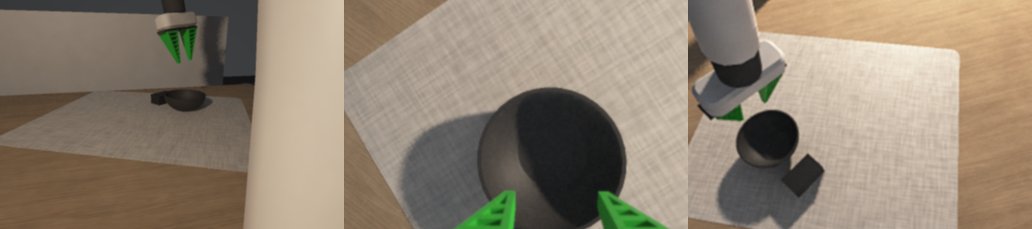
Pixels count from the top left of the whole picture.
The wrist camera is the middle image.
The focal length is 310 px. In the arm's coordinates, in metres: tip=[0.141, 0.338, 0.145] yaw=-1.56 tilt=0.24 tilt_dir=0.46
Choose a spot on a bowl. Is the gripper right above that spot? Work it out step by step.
Bowl: pixel (552, 160)
Where the gripper would land: (561, 150)
Offset right in the picture ≈ -0.008 m
Offset up in the picture ≈ -0.008 m
Picture right, in the arm's axes = (cos(yaw), sin(yaw)) = (cos(-1.56), sin(-1.56)) = (0.011, -1.000)
Picture up, in the arm's axes = (-sin(yaw), cos(yaw)) = (1.000, 0.011)
Move = offset right × picture right + offset up × picture up = -0.008 × (0.011, -1.000) + (-0.008) × (1.000, 0.011) = (-0.008, 0.008) m
Target = tip + move = (0.141, 0.338) + (-0.008, 0.008) = (0.133, 0.346) m
Distance to move = √((-0.008)² + 0.008²) = 0.011 m
Lined up (within 0.02 m)? 0.011 < 0.02, so yes
